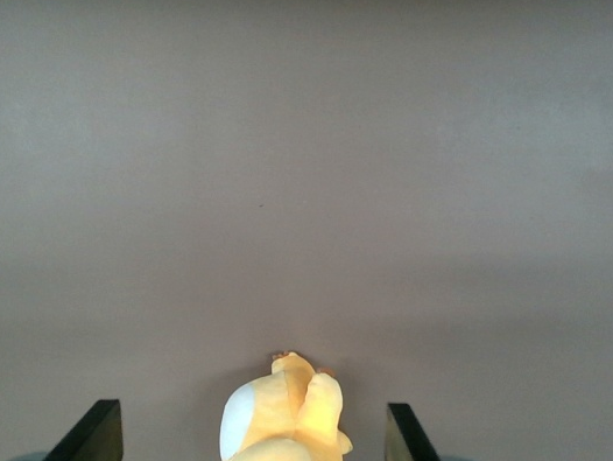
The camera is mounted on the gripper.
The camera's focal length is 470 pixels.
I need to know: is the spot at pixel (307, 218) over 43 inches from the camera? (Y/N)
N
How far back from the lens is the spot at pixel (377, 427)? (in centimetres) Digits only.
58.1
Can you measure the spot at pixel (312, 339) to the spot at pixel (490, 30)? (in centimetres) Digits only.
39.1
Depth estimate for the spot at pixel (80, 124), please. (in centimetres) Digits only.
51.4
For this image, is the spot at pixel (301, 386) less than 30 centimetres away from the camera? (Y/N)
N
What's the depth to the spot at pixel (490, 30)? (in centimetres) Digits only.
51.3
